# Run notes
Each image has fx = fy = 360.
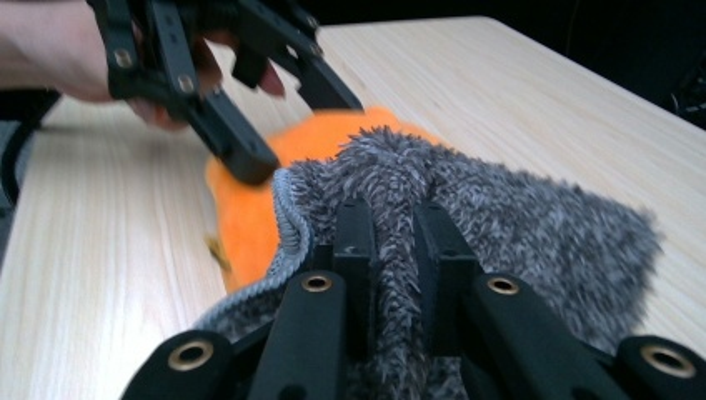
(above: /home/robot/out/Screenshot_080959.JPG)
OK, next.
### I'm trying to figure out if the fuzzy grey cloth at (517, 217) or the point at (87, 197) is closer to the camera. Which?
the fuzzy grey cloth at (517, 217)

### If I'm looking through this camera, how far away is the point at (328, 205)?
10.1 cm

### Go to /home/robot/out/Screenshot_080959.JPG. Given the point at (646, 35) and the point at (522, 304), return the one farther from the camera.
the point at (646, 35)

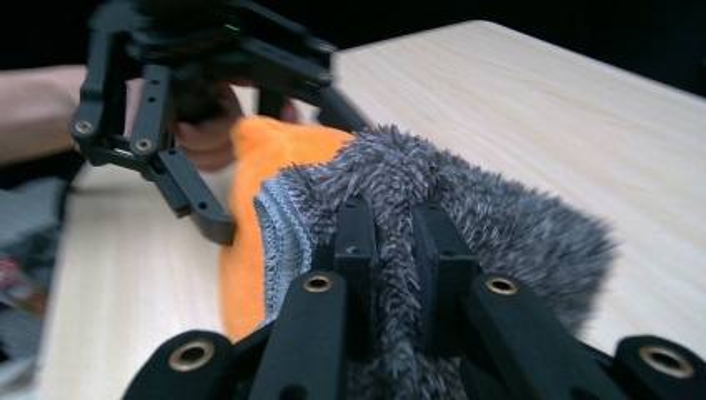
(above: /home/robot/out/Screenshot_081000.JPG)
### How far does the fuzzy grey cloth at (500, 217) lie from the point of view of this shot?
9.6 cm

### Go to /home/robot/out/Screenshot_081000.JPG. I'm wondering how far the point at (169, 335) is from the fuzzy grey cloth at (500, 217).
20.9 cm

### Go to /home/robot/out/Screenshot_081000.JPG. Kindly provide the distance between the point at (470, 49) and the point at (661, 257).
38.1 cm

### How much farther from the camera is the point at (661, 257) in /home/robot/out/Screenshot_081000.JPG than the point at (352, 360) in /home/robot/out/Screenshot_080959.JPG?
15.7 cm

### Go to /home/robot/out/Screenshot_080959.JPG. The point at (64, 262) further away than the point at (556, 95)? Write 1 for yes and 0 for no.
0

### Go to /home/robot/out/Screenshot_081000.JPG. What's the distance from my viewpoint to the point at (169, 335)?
21.8 cm

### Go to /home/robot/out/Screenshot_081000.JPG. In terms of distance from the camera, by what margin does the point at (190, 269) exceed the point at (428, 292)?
18.0 cm

